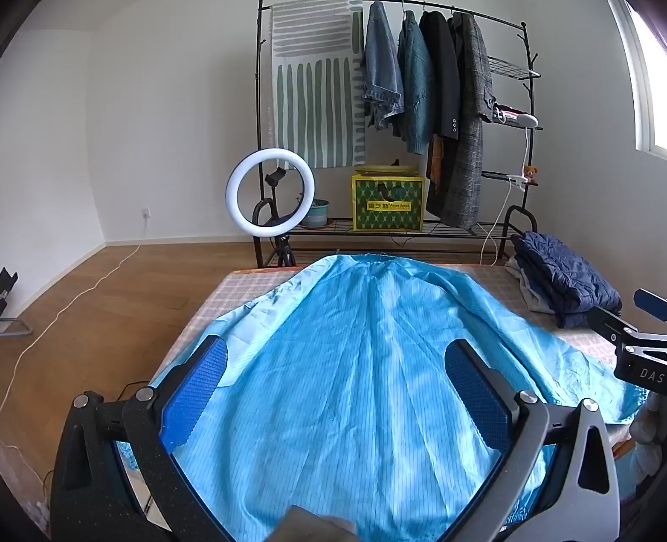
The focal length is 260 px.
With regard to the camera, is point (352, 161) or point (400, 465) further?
point (352, 161)

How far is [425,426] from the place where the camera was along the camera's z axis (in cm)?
31.2

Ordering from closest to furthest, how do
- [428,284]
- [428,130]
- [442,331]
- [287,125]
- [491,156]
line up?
[442,331]
[428,284]
[428,130]
[287,125]
[491,156]

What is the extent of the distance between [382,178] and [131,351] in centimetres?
139.2

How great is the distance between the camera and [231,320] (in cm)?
56.1

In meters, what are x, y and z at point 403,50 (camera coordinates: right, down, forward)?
(0.280, -0.878, 0.742)

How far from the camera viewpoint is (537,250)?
0.534 metres

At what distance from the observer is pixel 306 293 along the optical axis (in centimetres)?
63.7

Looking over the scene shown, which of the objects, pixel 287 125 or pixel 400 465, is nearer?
pixel 400 465

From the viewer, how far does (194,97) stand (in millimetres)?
1409

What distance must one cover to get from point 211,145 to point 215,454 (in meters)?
1.885

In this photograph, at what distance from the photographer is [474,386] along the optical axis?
81 mm

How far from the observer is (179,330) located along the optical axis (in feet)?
3.392

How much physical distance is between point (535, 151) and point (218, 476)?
7.583ft

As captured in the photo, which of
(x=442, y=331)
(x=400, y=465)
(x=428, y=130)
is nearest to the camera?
(x=400, y=465)

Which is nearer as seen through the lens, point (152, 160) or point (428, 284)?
point (428, 284)

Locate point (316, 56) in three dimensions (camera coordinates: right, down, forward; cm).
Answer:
(-8.2, -100.8, 93.1)

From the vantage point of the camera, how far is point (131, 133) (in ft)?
5.025

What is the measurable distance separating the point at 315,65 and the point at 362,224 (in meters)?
0.832

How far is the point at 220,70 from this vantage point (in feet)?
4.284

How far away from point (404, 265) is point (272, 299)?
0.370 meters

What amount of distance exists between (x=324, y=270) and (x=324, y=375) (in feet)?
1.142

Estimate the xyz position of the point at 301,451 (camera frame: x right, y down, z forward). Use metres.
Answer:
(-0.043, 0.246, 0.294)
